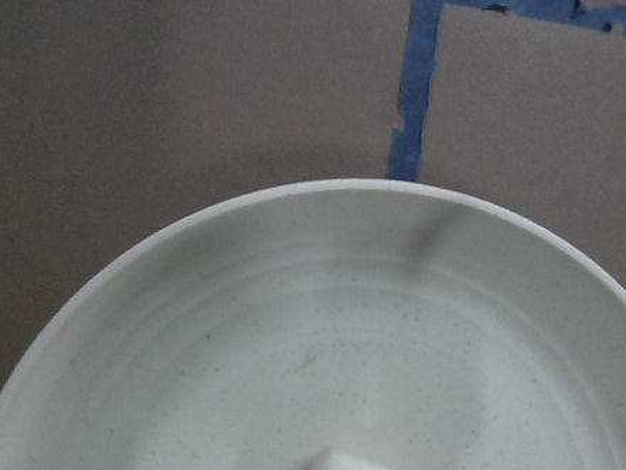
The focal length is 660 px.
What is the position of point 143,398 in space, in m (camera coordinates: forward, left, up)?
(0.180, 0.046, -0.045)

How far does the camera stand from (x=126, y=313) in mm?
176

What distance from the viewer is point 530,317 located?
18.7cm

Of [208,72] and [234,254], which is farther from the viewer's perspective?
[208,72]

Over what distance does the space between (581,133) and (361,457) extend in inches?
4.67

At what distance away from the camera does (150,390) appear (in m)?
0.181

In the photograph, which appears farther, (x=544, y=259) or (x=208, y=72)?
(x=208, y=72)

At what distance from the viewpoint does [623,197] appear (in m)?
0.202

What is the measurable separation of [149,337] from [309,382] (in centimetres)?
4.7

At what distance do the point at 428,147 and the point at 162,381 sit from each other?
0.104m

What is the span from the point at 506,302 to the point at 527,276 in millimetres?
11

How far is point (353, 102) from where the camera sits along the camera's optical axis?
7.91 inches

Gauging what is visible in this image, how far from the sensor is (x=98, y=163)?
19.5 cm

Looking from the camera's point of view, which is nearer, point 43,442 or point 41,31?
point 43,442

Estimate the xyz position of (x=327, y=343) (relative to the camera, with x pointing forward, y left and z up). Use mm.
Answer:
(189, -4, -31)

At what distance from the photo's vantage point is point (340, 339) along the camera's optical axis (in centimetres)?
18.9

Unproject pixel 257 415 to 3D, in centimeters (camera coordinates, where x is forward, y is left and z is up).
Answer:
(18.6, 1.6, -5.1)

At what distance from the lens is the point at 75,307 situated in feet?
0.552

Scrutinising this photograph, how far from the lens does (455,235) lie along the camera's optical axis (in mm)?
179

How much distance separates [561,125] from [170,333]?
0.133 metres

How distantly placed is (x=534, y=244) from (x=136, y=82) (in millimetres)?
123
